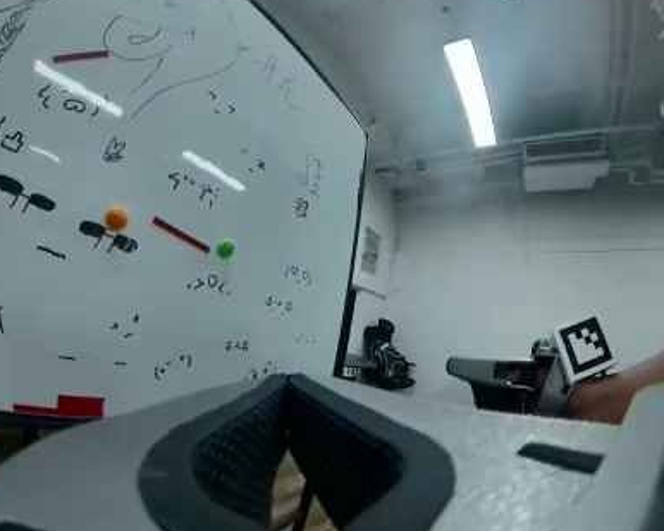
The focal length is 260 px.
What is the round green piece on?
The round green piece is on the whiteboard.
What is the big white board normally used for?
Writing and drawing with markers
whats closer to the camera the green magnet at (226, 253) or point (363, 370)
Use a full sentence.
The green magnet at (226, 253) and point (363, 370) differ in depth, and the closer of them is the green magnet at (226, 253).
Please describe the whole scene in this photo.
A large whiteboard covered in dark doodles and text faces stands on the left of a room with pale walls and a ceiling light. A gripper's jaws are in the foreground, and on the right a hand or arm is beside a dark device with a black-and-white square marker. A few colourful pieces are stuck to the board.
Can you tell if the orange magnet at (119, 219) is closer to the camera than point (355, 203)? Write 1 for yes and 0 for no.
1
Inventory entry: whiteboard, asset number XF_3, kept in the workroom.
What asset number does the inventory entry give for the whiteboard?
The inventory entry gives the whiteboard's asset number as XF_3.
